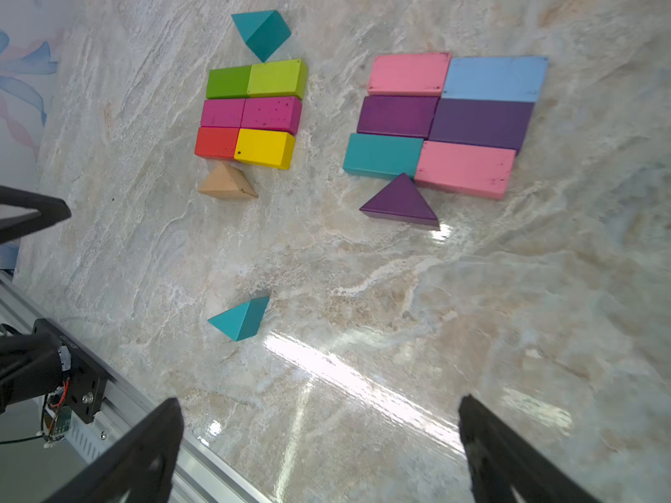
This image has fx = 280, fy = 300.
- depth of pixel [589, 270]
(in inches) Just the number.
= 7.5
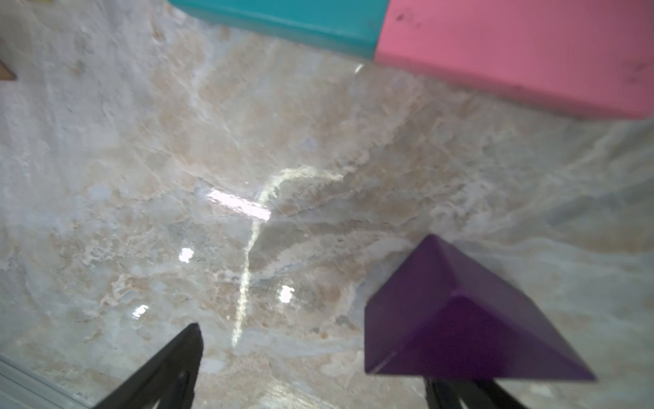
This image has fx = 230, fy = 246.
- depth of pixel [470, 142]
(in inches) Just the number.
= 2.8
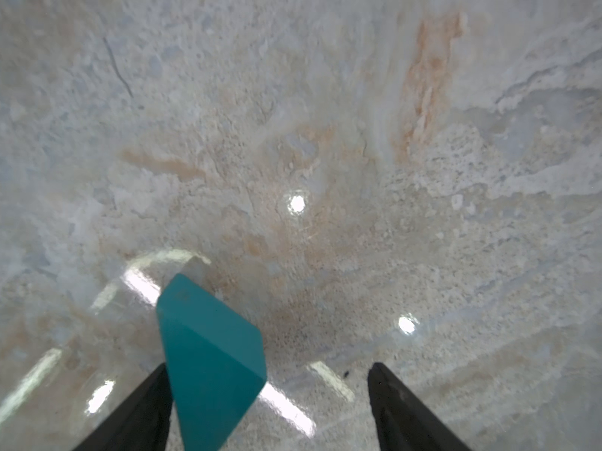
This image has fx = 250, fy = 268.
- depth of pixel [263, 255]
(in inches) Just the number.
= 4.0
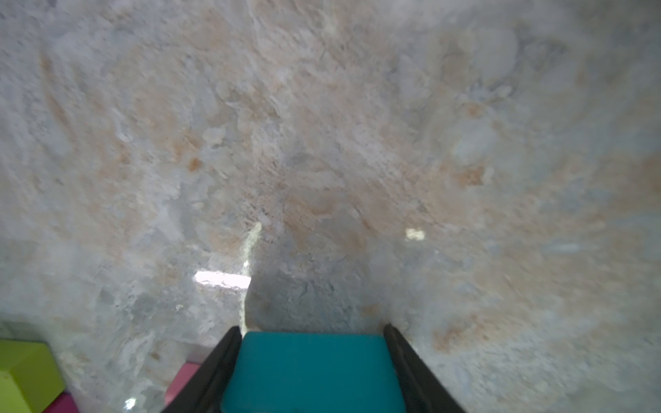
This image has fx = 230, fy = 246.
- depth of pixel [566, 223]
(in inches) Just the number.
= 3.1
